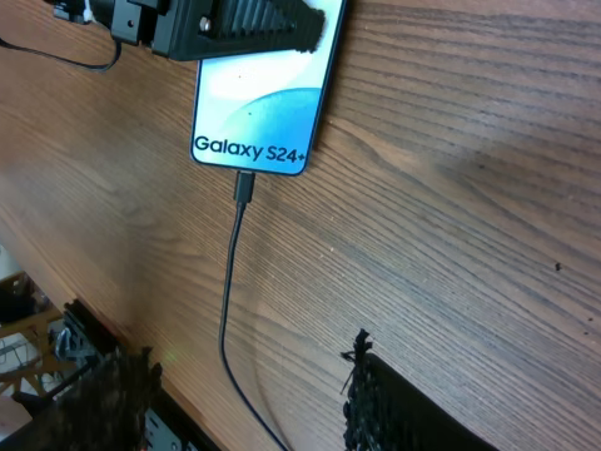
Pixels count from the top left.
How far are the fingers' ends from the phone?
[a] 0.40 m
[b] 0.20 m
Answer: b
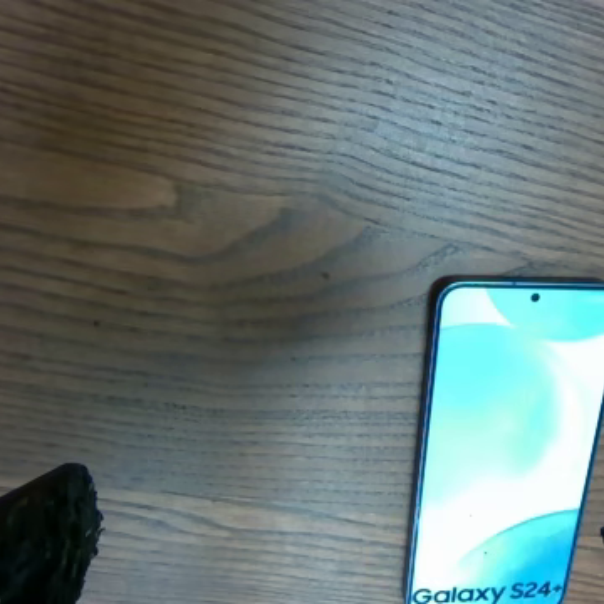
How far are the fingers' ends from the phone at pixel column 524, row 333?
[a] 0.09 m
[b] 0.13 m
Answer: b
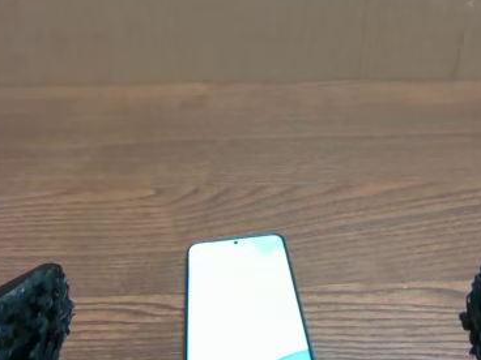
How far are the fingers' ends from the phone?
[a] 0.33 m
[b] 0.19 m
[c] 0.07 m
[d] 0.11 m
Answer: b
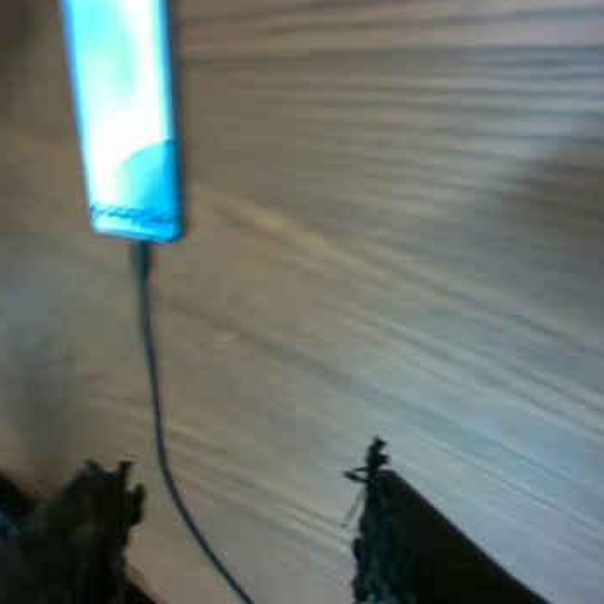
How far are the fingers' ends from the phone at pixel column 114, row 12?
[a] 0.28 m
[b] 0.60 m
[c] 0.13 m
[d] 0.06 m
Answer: a
